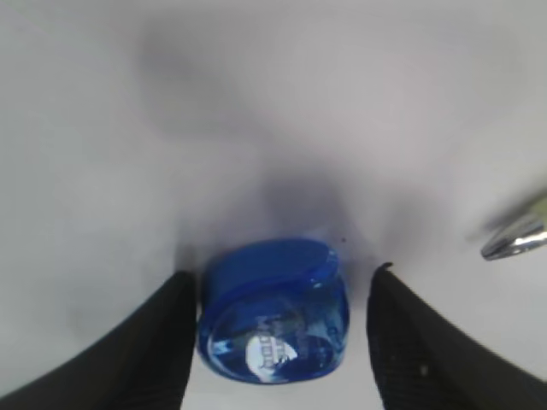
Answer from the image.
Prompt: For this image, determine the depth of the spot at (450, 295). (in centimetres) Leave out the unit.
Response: 12.9

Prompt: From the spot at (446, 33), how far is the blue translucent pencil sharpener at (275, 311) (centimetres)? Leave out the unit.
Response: 7.4

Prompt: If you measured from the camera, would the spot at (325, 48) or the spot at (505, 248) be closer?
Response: spot at (325, 48)

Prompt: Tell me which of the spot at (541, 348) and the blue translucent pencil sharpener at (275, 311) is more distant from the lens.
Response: spot at (541, 348)

